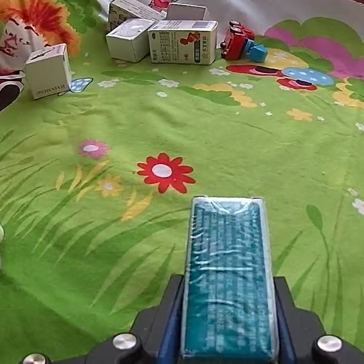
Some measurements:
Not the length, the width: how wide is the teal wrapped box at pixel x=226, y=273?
3.0 cm.
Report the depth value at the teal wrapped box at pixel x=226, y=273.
10.3 cm.
